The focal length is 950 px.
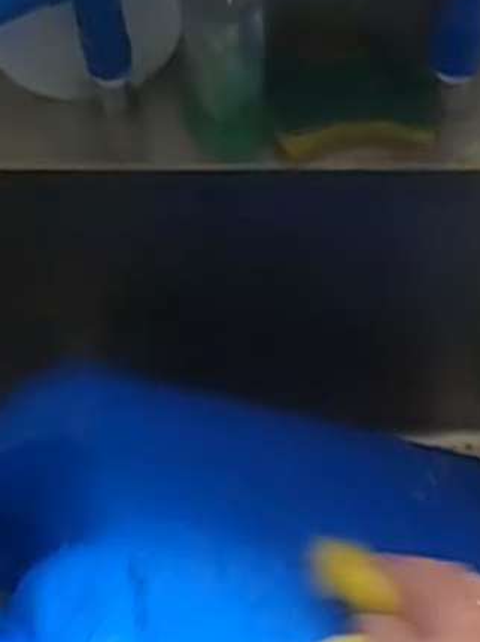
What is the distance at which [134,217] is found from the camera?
3.001 ft

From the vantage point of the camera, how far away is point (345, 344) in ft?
3.22

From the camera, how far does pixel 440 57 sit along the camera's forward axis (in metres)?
0.57

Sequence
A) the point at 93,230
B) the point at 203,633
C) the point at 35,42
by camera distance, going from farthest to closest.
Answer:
the point at 93,230 → the point at 35,42 → the point at 203,633

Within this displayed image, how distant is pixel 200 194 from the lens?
3.049 ft

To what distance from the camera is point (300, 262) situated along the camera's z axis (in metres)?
0.96

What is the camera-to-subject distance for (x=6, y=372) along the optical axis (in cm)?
86.6

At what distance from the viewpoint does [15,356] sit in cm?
87.0

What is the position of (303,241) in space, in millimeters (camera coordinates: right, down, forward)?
(63, -79, 959)

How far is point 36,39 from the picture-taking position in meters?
0.56

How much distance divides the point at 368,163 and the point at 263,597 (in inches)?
10.43

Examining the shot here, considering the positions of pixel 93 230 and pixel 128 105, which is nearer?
pixel 128 105

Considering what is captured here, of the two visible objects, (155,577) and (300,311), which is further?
(300,311)

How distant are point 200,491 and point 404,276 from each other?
45.8 cm

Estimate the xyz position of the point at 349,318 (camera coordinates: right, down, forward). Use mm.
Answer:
(112, -2, 976)

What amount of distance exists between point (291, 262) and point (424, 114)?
14.82 inches

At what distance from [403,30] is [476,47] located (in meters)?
0.04

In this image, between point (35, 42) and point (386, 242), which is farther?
point (386, 242)

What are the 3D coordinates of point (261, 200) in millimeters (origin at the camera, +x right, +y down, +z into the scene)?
(21, -116, 943)

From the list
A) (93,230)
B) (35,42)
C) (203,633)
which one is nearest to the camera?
(203,633)

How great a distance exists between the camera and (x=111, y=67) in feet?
1.86

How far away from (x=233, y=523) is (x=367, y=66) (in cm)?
28.3

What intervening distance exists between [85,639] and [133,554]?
2.32 inches
